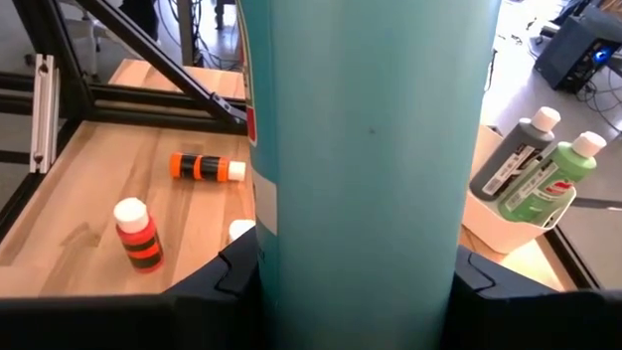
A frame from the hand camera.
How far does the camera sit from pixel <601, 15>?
Roughly 2791mm.
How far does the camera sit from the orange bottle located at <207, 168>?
Roughly 439mm.
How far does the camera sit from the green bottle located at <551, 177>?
Roughly 431mm.
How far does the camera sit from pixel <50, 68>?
Roughly 416mm.
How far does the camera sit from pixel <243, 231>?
Roughly 302mm.
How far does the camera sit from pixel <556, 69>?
Roughly 2851mm.
